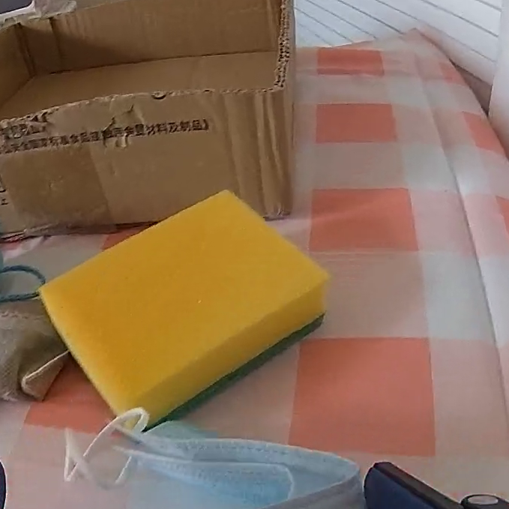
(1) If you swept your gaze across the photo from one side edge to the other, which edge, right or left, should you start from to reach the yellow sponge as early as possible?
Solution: left
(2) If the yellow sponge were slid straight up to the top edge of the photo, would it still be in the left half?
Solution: yes
